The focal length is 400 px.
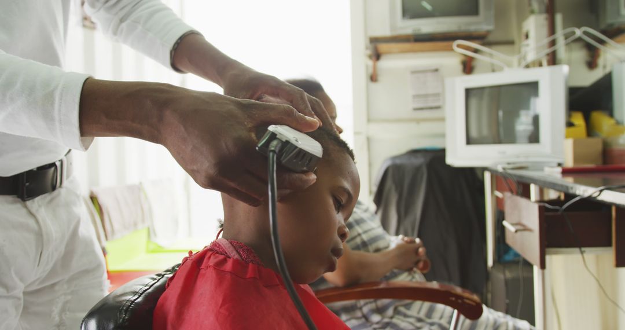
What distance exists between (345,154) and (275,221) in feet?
1.08

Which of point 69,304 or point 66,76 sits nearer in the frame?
point 66,76

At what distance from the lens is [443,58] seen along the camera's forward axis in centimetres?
302

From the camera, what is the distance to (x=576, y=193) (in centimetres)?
109

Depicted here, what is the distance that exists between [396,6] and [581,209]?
1778 millimetres

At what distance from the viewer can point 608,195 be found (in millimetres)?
944

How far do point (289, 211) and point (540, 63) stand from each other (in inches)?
104

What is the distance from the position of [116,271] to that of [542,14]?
299cm

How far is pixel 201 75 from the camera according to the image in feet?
2.58

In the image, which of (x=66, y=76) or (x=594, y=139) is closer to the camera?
(x=66, y=76)

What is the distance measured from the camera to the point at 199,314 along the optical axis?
533mm

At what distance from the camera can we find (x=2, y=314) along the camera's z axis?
620mm

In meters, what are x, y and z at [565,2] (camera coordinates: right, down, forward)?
(1.76, -1.14, 2.75)

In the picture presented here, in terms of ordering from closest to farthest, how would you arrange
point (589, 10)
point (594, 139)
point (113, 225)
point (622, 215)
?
1. point (622, 215)
2. point (594, 139)
3. point (113, 225)
4. point (589, 10)

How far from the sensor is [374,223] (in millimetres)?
1485

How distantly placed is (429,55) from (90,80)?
2933mm

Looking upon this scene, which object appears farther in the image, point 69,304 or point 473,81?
point 473,81

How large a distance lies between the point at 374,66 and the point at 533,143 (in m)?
1.28

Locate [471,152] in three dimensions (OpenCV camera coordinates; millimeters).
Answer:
(961, -75, 2381)

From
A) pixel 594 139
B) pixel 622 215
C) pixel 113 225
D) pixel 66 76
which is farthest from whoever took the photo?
pixel 113 225

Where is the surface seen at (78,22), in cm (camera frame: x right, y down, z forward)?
(-132, -80, 222)

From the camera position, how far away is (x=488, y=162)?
2.28m

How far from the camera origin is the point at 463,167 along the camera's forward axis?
260 cm
